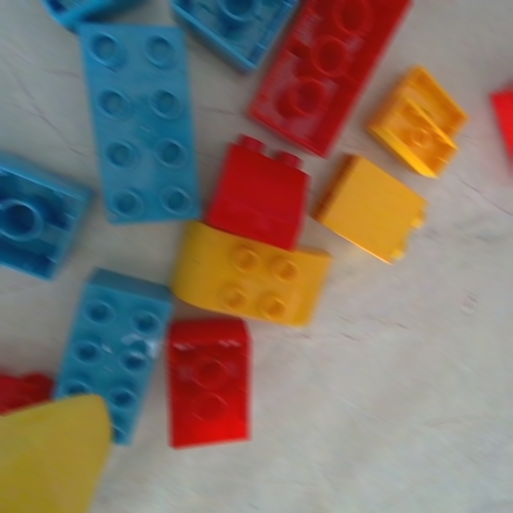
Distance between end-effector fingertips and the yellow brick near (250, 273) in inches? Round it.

Approximately 3 inches

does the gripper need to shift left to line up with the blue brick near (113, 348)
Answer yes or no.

Yes

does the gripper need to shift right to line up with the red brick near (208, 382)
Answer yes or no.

No

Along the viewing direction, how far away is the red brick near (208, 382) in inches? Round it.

Approximately 7 inches

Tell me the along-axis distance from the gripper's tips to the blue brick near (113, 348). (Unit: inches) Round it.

Approximately 2 inches

